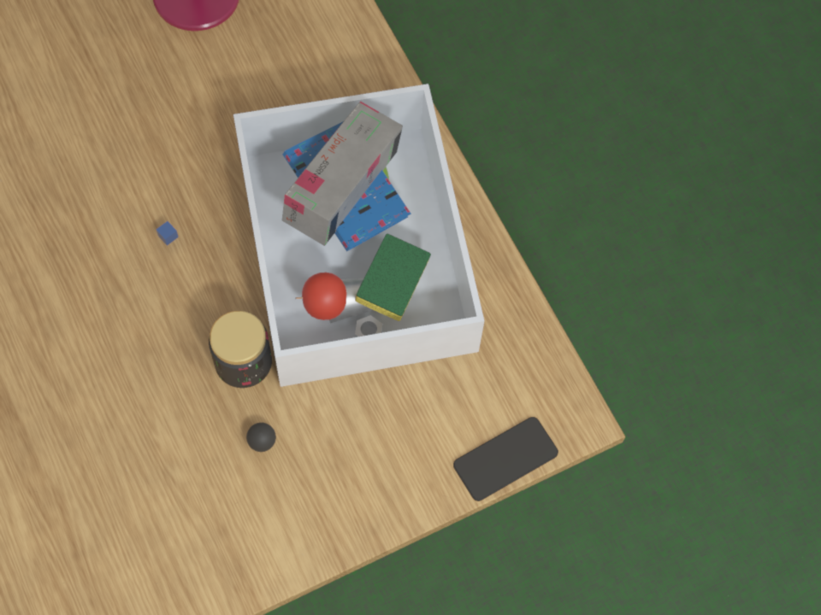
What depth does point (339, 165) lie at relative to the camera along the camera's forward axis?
2.074m

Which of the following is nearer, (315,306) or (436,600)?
(315,306)

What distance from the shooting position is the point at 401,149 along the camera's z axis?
227.4cm

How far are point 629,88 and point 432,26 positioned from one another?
1.615 feet

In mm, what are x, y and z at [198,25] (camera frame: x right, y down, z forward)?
(-347, -463, 2344)

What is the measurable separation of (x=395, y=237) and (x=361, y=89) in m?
0.321

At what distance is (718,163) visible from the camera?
10.822 feet

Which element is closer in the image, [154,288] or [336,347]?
[336,347]

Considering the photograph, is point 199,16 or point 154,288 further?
point 199,16

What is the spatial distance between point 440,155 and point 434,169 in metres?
0.085

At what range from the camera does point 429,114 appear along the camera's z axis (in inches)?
85.27

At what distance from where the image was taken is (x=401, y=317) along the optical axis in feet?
6.852

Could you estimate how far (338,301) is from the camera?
2.039 m

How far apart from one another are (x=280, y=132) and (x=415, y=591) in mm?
1102

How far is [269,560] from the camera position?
201.2 cm

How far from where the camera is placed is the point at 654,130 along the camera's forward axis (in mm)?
3329

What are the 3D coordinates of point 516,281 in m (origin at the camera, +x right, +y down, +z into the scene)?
(0.162, -0.040, 2.192)
